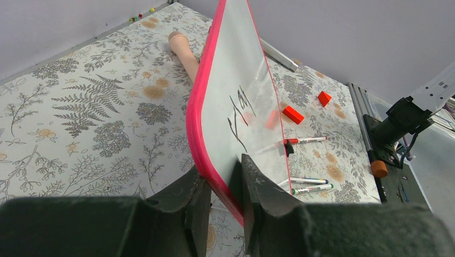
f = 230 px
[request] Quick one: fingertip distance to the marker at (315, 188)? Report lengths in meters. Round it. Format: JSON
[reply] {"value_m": 0.34}
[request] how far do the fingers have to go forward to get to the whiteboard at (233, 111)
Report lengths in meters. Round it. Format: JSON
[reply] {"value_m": 0.03}
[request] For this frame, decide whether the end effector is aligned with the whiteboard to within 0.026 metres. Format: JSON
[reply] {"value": true}
